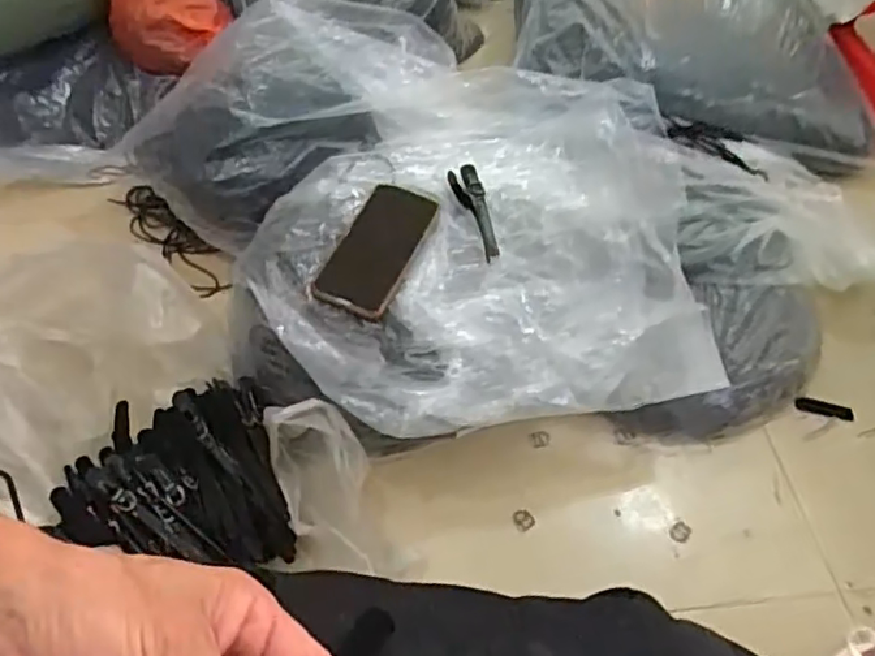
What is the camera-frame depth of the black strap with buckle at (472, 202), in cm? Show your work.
Edges: (460, 167), (498, 256)
Physical span parallel to the image plane ≈ 10.6 cm
Apparent span = sqrt((498 - 460)^2 + (256 - 167)^2) = 97 px
Focal length ≈ 750 px
Depth = focal length * physical span / apparent span = 750 * 10.6 / 97 = 82.0 cm
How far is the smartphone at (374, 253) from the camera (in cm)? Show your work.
Edges: (409, 189), (342, 308)
Physical span parallel to the image plane ≈ 14.0 cm
Apparent span = sqrt((409 - 342)^2 + (308 - 189)^2) = 137 px
Depth = focal length * physical span / apparent span = 750 * 14.0 / 137 = 76.6 cm
